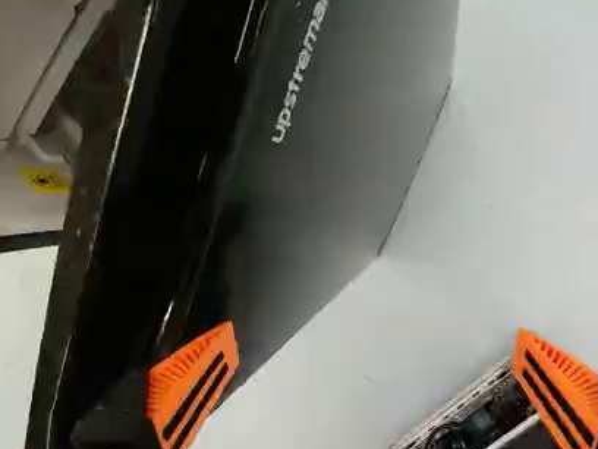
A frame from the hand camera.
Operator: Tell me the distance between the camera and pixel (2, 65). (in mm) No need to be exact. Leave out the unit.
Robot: 320
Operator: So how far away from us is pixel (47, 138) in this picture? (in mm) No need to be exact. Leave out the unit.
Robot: 373
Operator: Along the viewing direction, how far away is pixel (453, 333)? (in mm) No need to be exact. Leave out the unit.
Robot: 828
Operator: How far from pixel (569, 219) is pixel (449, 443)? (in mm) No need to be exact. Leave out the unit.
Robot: 618
